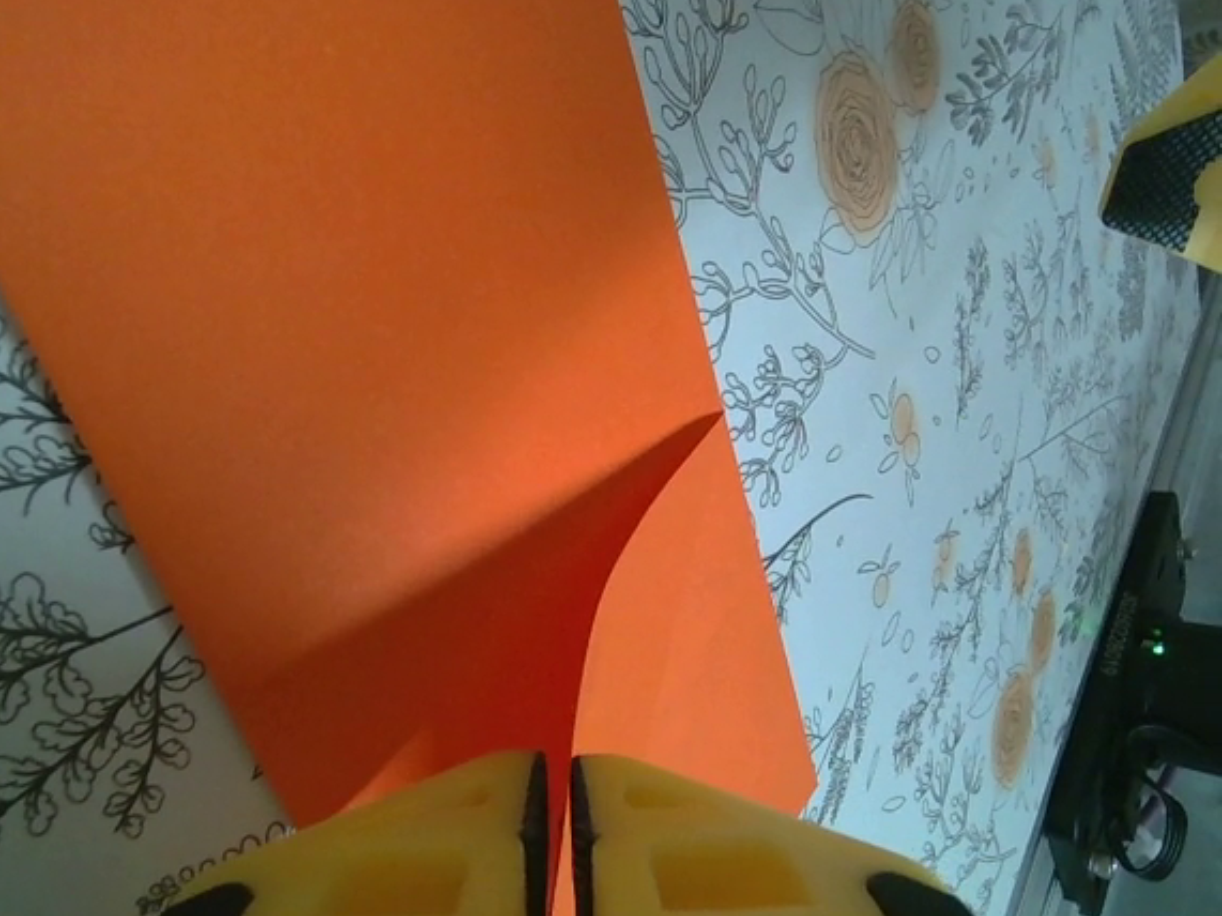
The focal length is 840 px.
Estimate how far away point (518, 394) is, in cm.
11.7
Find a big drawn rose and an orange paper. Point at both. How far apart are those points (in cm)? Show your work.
Big drawn rose: at (852, 131), depth ≈ 18.2 cm
Orange paper: at (326, 232), depth ≈ 9.6 cm
Gap in the image plane ≈ 10.5 cm
Depth gap = 18.2 - 9.6 = 8.6 cm
Distance = √(gap in the image plane² + depth gap²) = √(10.5² + 8.6²) = 13.6 cm
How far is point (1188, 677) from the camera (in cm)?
33.6
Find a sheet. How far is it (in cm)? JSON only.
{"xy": [944, 420], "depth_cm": 22.5}
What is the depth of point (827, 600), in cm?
18.3
